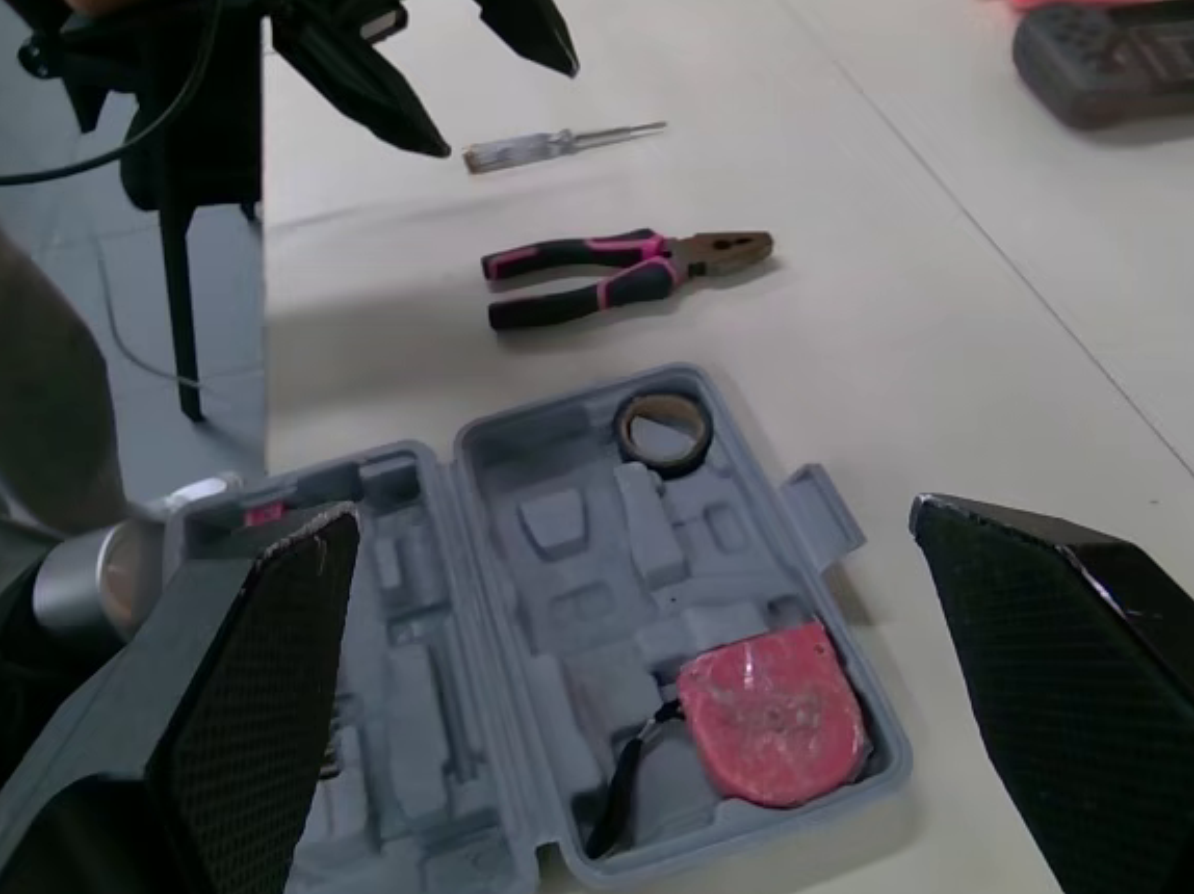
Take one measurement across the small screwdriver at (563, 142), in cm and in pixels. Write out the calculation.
Actual span ~ 12.9 cm
Edge pixels: (465, 162), (665, 122)
Span in the image = sqrt((665 - 465)**2 + (162 - 122)**2) = 204 px
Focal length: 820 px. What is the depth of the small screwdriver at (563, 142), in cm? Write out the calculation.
Depth = focal length * actual span / span in the image = 820 * 12.9 / 204 = 51.9 cm
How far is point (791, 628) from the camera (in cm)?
30.2
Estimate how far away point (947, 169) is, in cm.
47.0
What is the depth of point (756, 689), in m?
0.289
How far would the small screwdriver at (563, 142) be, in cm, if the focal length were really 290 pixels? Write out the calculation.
Depth = focal length * actual span / span in the image = 290 * 12.9 / 204 = 18.3 cm
